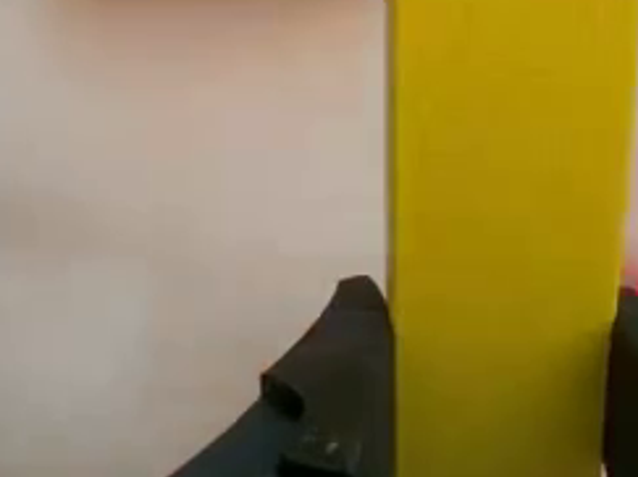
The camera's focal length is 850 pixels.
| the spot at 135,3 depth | 27.6 centimetres |
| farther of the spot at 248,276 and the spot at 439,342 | the spot at 248,276 |
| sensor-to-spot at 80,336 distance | 25.7 centimetres |
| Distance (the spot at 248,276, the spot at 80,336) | 5.1 centimetres |
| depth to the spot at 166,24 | 27.6 centimetres |
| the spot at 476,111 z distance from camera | 8.6 centimetres |
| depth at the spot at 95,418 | 25.4 centimetres |
